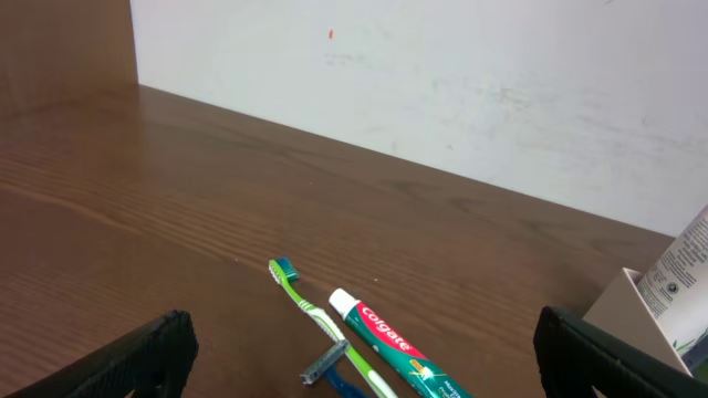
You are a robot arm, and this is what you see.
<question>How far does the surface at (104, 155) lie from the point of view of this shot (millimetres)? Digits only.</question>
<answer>453</answer>
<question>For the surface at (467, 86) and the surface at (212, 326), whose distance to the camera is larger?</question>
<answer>surface at (467, 86)</answer>
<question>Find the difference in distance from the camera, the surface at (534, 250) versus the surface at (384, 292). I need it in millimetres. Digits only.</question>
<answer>119</answer>
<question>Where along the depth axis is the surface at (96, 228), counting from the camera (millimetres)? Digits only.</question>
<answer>342</answer>
